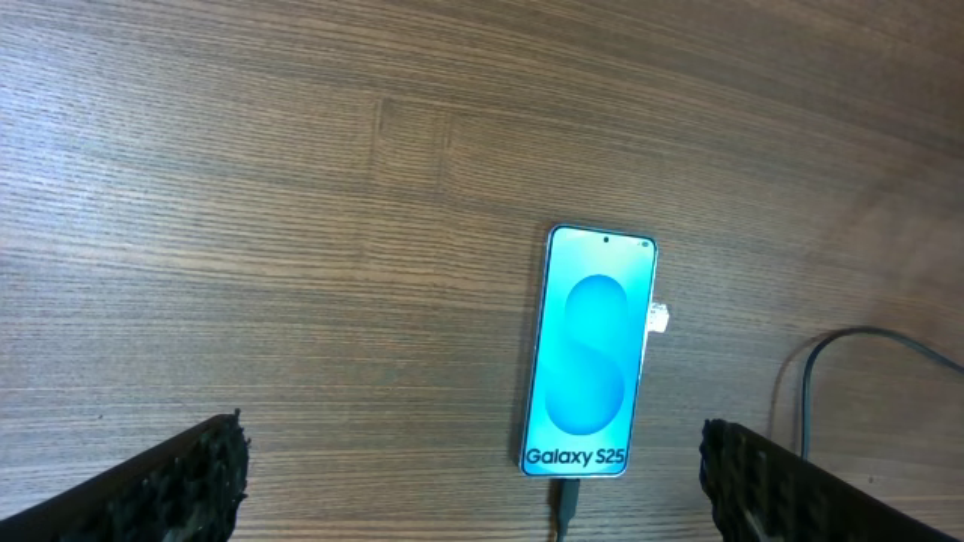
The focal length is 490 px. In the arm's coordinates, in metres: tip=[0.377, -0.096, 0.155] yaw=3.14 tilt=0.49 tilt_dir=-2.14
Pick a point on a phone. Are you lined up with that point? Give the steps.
Phone: at (600, 262)
Spot straight below the gripper: (390, 322)
Error right in the picture: about 0.118 m
Error up in the picture: about 0.032 m
Picture right, in the arm's axes = (cos(yaw), sin(yaw)) = (cos(3.14), sin(3.14)) = (-1.000, 0.002)
Picture up, in the arm's axes = (-sin(yaw), cos(yaw)) = (-0.002, -1.000)
Move = error right * picture right + error up * picture up = 0.118 * (-1.000, 0.002) + 0.032 * (-0.002, -1.000) = (-0.118, -0.032) m
New position = tip + move = (0.377, -0.096) + (-0.118, -0.032) = (0.259, -0.128) m
Length of the move = sqrt((-0.118)^2 + (-0.032)^2) = 0.122 m
Lined up (within 0.02 m)? 0.122 >= 0.02, so no
